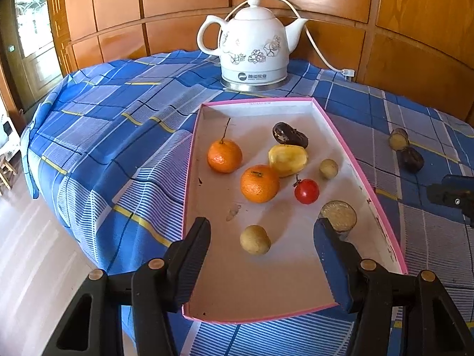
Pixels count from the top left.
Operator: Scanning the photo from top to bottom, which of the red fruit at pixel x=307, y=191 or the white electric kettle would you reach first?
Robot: the white electric kettle
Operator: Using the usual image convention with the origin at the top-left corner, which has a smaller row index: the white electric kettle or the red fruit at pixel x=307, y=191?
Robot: the white electric kettle
